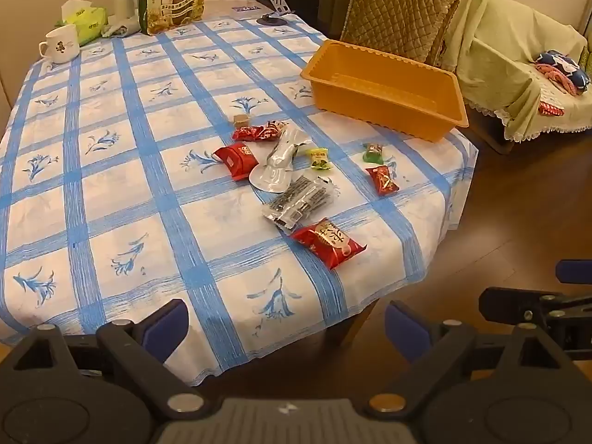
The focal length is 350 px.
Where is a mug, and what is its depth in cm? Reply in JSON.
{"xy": [60, 46], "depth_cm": 63.4}
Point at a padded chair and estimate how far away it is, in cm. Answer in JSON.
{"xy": [398, 11], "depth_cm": 99.8}
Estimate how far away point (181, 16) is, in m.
0.810
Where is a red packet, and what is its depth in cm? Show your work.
Position in the image: (327, 243)
Edges: (316, 255), (339, 229)
Size in pixels = sqrt((339 - 316)**2 + (255 - 229)**2) = 35 px
Real size ~ 3.6 cm
Distance from the camera = focal length * real size / size in pixels = 350 * 3.6 / 35 = 36.0 cm
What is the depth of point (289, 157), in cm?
43.5
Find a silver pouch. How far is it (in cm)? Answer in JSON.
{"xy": [280, 161], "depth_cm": 43.0}
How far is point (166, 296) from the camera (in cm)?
31.6
